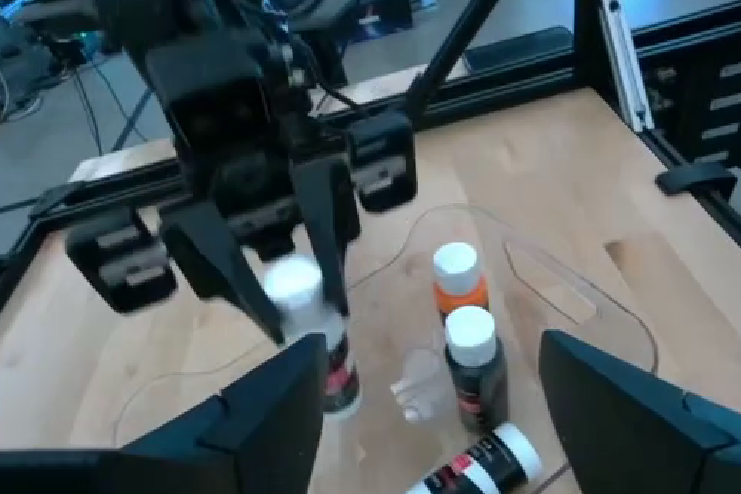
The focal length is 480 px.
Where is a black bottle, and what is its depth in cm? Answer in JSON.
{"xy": [473, 343], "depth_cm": 24.6}
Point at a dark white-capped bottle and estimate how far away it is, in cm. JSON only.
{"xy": [291, 284], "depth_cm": 20.7}
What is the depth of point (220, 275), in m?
0.217
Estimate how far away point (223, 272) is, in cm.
21.3
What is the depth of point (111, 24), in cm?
24.3
